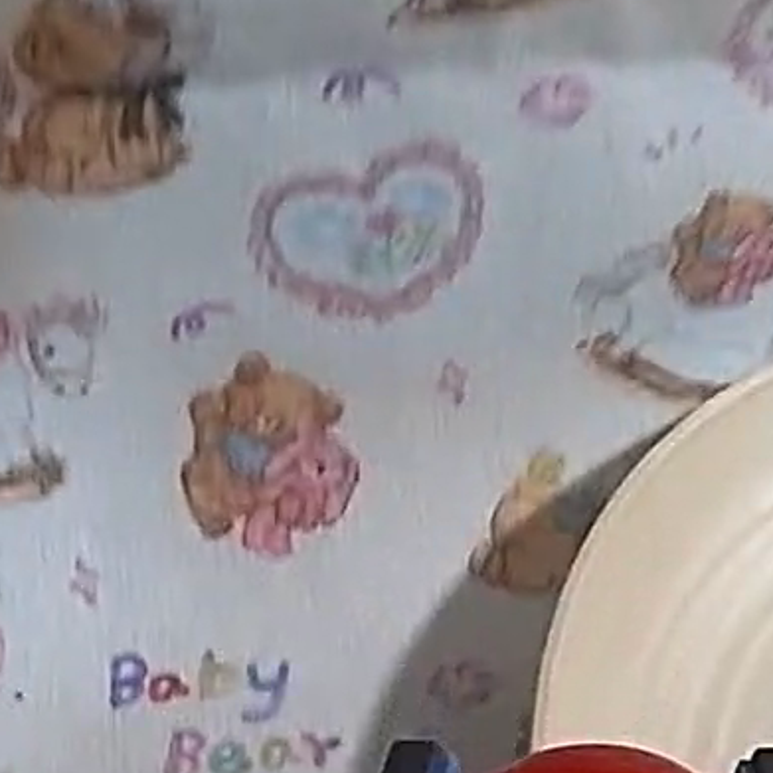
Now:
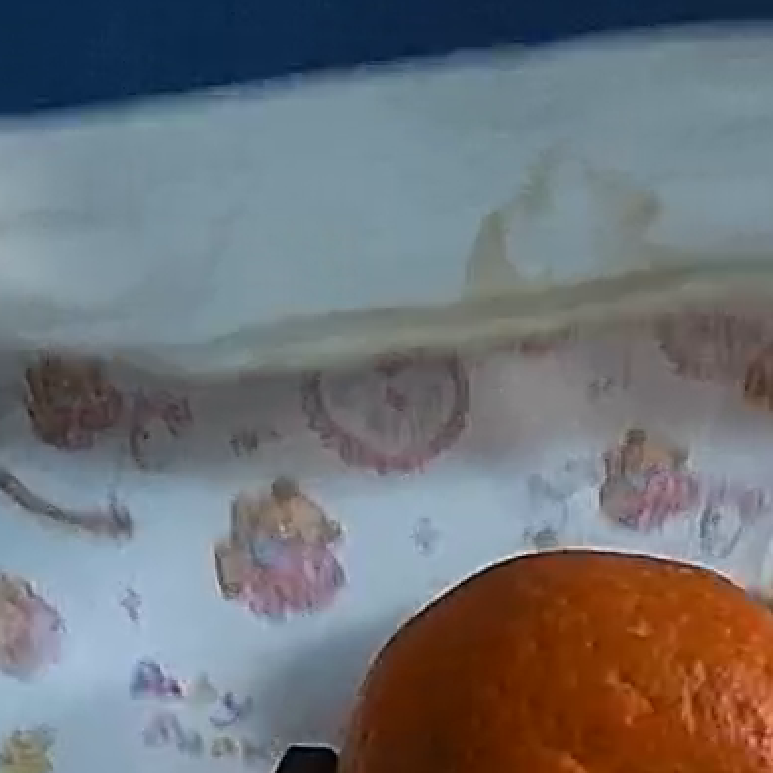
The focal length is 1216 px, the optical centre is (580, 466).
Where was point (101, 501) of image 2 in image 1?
out of view
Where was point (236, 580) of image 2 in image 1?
out of view
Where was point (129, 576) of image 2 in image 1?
out of view
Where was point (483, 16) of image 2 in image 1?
out of view
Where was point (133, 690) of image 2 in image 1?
out of view
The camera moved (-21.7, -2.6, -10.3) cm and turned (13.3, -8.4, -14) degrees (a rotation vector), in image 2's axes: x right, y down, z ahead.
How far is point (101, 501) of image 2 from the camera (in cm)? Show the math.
Match in image 1: out of view, so can't triangulate
Depth by eye ≈ 26.3 cm
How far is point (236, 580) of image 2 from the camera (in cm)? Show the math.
Match in image 1: out of view, so can't triangulate
Depth by eye ≈ 27.3 cm
